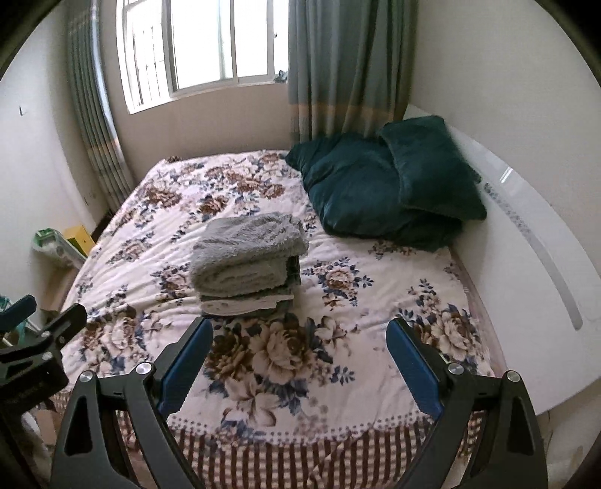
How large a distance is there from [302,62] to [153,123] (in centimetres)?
127.1

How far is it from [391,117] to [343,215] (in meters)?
1.118

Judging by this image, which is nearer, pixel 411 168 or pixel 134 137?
pixel 411 168

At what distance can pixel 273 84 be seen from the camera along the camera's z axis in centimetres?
129.1

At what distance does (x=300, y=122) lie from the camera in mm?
1427

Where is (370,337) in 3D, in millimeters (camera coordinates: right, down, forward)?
(212, 244, 621)

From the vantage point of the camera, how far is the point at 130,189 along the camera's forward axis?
1685mm

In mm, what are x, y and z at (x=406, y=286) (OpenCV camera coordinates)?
(385, 112, 750)

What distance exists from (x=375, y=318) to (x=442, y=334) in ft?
0.816

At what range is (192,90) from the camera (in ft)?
4.351

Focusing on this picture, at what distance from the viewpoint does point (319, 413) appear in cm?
47.4

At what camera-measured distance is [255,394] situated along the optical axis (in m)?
0.507

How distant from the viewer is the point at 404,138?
91.6 cm

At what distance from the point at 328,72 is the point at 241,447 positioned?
188.9cm

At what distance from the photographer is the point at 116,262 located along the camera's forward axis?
782 millimetres

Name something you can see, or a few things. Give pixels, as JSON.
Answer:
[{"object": "white headboard", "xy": [526, 233]}]

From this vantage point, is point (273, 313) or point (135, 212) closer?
point (273, 313)

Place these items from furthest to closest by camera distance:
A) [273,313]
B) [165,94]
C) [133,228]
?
[165,94] → [133,228] → [273,313]
